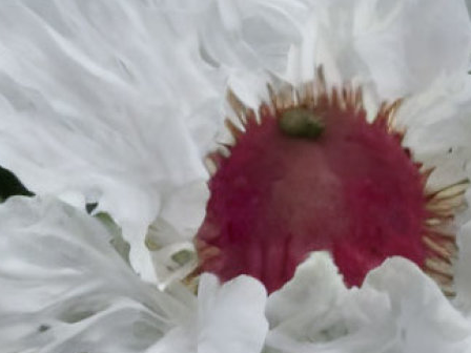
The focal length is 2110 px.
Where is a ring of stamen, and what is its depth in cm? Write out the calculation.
Pixel: (322, 191)
Edges: (208, 185), (461, 202)
Apparent size = √((461 - 208)² + (202 - 185)²) = 254 px
Actual size ≈ 2.9 cm
Depth = focal length × actual size / apparent size = 2110 × 2.9 / 254 = 24.1 cm
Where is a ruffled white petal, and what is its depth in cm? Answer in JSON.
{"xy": [115, 52], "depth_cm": 22.3}
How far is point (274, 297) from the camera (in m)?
0.226
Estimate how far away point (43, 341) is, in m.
0.222
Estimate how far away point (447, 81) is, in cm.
23.9
